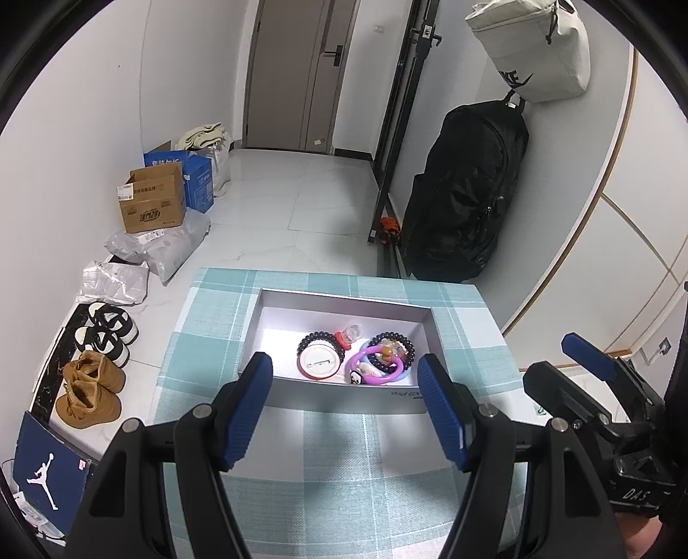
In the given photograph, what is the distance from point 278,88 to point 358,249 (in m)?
1.810

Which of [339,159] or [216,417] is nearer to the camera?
[216,417]

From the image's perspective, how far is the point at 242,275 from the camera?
348 millimetres

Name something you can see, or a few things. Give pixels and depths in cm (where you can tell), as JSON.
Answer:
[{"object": "purple ring bangle", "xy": [376, 366]}, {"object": "shallow grey box", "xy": [344, 391], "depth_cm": 20.2}, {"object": "dark bead bracelet", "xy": [320, 336]}, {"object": "checked teal cloth", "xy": [344, 434], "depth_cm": 22.0}]

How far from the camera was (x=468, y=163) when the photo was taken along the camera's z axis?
420 millimetres

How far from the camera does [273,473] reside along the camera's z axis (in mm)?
181

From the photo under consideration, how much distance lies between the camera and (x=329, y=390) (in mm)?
199

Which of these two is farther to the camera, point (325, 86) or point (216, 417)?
point (325, 86)

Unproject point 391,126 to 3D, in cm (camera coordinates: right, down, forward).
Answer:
(38.0, -130.5, 175.8)

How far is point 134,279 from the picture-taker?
73.8 centimetres

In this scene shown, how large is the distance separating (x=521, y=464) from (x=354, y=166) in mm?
2305

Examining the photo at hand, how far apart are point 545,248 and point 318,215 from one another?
1152 mm

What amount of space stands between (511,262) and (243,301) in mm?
517

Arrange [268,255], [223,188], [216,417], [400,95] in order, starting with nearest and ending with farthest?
[216,417], [268,255], [223,188], [400,95]

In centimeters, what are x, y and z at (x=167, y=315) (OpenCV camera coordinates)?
(-59.0, 7.7, 74.3)

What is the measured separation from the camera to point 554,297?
0.433 m

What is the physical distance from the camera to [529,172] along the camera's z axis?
40.1cm

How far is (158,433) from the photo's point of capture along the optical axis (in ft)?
0.201
